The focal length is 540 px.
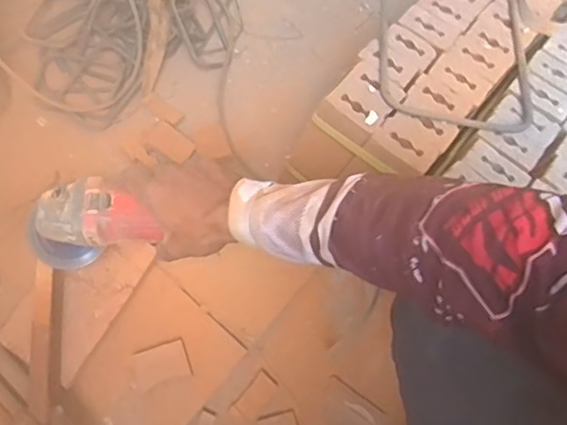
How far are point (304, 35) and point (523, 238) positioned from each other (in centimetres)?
64.2

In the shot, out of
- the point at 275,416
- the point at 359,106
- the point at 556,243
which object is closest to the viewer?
the point at 556,243

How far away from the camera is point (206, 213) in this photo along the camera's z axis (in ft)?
1.57

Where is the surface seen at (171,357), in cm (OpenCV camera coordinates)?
(-13.9, 17.6, 66.9)

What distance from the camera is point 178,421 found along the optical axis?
65.2 cm

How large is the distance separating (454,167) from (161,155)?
0.38 m

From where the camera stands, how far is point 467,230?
0.35 meters

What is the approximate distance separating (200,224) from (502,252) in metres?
0.24

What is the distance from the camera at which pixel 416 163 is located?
586mm

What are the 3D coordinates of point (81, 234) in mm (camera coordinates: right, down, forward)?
(-201, 22, 515)

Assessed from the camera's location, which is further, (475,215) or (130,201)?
(130,201)

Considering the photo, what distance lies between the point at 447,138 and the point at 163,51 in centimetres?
41.8

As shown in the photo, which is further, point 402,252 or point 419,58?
point 419,58

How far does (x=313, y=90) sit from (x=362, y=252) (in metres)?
0.51

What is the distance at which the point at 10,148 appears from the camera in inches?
27.64

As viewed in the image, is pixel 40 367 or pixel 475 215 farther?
pixel 40 367

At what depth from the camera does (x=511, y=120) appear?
0.63 meters

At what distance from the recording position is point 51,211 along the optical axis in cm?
52.6

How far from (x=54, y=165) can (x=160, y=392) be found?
33.1 centimetres

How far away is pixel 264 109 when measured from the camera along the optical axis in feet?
2.70

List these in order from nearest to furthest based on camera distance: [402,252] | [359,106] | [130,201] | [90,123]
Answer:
1. [402,252]
2. [130,201]
3. [359,106]
4. [90,123]

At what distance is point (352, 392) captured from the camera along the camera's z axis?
27.87 inches

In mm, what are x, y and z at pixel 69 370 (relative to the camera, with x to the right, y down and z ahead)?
(-242, 178, 597)
